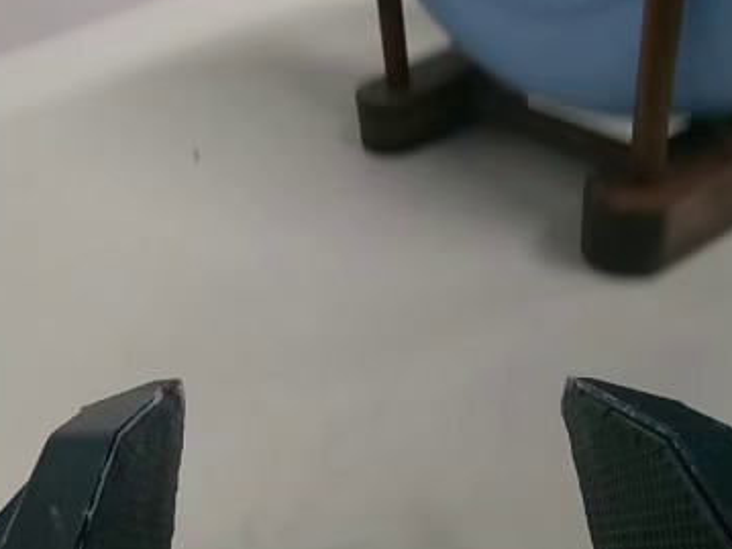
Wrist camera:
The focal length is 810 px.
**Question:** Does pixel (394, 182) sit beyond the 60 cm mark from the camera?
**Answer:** No.

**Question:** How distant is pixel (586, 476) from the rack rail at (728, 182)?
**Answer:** Approx. 11.9 cm.

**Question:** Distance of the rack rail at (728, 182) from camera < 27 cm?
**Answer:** Yes.

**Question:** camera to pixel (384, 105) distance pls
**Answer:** Approx. 24.9 cm.

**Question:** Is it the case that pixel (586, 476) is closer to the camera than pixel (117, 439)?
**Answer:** No.

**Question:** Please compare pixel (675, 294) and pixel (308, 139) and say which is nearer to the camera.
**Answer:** Pixel (675, 294).

